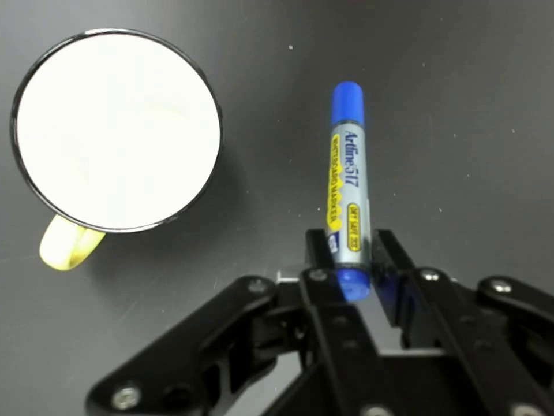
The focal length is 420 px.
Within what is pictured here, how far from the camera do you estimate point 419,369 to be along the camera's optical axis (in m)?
0.091

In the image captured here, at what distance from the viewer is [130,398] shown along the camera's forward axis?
0.264ft

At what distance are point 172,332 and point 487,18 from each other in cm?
33.3

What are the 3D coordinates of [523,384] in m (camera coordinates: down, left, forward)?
(0.032, -0.044, 0.076)

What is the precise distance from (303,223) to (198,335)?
208 millimetres

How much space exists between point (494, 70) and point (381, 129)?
10.2cm

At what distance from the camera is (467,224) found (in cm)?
32.2

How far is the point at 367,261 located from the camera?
0.562 ft

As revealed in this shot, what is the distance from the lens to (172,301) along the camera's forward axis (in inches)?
11.37

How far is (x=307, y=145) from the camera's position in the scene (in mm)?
301

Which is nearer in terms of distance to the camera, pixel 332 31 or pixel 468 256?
pixel 332 31

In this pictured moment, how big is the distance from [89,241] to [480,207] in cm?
27.4

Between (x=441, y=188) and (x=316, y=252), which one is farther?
(x=441, y=188)

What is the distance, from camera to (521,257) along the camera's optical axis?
1.085 ft

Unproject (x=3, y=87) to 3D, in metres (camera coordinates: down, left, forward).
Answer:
(-0.076, 0.173, 0.267)

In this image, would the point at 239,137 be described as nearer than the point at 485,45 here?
Yes

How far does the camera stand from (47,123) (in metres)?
0.189

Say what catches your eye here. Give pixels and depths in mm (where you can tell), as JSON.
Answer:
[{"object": "cup", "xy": [118, 135]}, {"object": "marker", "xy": [349, 179], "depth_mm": 196}]
